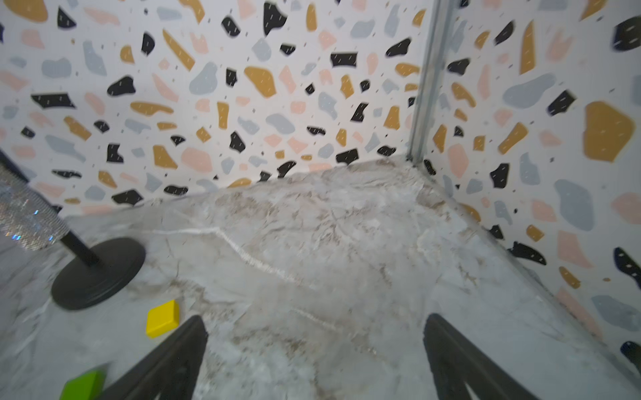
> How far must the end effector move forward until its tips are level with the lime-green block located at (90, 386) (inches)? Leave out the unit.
2.5
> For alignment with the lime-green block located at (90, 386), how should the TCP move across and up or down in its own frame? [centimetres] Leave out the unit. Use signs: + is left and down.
[22.9, 17.7]
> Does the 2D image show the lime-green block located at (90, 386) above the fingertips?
no
